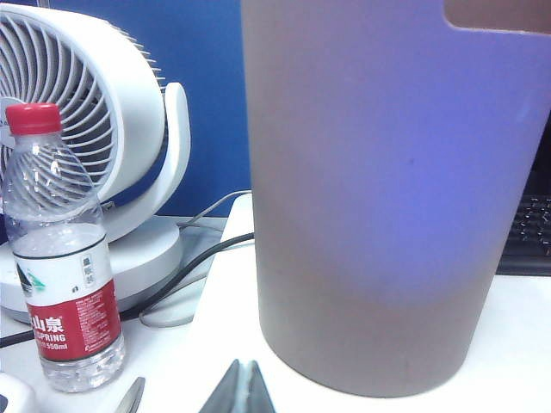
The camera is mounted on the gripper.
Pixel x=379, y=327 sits 23.0 cm from the camera.
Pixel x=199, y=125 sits 62.4 cm from the camera.
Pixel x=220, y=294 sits 35.3 cm from the camera.
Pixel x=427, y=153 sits 18.3 cm from the camera.
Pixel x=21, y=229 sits 27.6 cm from the camera.
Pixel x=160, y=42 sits 58.0 cm from the camera.
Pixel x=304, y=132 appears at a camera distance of 19.9 cm.
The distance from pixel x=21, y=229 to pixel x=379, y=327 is 25.1 cm.
